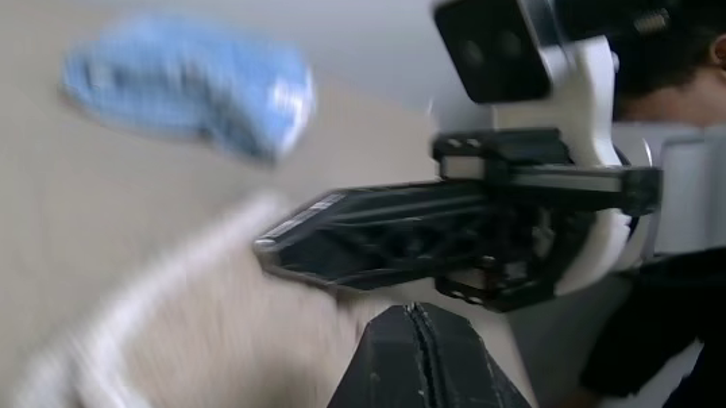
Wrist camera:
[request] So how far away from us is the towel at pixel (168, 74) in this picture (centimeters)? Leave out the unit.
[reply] 33.3
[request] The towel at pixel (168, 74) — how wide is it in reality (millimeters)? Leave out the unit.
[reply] 78
